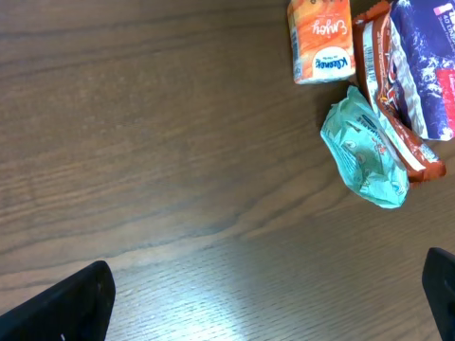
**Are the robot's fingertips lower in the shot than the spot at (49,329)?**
No.

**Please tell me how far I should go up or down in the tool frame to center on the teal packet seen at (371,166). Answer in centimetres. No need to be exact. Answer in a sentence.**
In the gripper's frame, the vertical correction needed to align with the teal packet seen at (371,166) is 4 centimetres down.

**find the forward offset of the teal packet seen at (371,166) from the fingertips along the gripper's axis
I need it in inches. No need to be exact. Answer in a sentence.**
The gripper's remaining advance to be level with the teal packet seen at (371,166) is 7 inches.

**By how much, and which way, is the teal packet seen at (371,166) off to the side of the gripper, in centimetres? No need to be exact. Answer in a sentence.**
Compared with the fingertips, the teal packet seen at (371,166) sits off to the side by 10 centimetres to the right.

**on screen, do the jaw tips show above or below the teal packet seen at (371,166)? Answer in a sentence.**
The jaw tips appear below the teal packet seen at (371,166) in the image.

